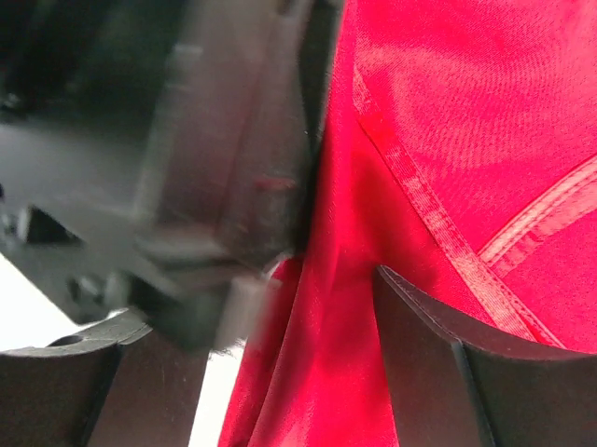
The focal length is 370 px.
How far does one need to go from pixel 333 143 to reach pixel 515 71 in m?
0.07

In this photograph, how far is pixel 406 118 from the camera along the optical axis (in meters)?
0.14

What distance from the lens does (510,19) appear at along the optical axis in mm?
130

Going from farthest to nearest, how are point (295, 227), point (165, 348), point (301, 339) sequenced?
point (301, 339) → point (295, 227) → point (165, 348)

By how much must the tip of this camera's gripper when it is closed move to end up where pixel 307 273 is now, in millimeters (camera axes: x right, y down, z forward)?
(4, -3, -17)

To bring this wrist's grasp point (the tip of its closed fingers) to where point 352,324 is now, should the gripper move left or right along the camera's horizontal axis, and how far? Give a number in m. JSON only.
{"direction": "right", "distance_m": 0.023}

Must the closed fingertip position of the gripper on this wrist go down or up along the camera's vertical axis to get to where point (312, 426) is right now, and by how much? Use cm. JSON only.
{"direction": "down", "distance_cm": 6.4}

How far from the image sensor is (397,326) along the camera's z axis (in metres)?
0.11

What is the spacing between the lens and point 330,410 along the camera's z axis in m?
0.15

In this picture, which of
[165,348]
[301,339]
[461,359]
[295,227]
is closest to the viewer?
[461,359]

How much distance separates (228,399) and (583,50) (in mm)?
203

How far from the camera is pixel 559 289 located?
146mm

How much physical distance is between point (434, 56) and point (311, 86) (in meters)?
0.07

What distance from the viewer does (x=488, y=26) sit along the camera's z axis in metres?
0.13

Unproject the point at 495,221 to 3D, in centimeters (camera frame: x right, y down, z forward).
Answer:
(7.7, -0.3, 14.2)

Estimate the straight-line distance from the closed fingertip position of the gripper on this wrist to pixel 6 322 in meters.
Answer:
0.14

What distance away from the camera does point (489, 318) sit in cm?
14.6

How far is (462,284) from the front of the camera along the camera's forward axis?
0.14 meters

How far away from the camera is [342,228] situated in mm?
137

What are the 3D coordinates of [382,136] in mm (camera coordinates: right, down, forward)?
(31, -34, 137)

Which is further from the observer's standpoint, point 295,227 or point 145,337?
point 295,227

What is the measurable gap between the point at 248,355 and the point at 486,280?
3.86 inches

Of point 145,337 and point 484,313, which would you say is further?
point 484,313

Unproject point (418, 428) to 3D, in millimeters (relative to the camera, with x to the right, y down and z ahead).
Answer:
(31, 52, 94)

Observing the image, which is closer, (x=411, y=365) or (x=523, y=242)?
(x=411, y=365)

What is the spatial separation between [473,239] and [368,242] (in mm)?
40

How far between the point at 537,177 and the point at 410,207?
0.05 meters
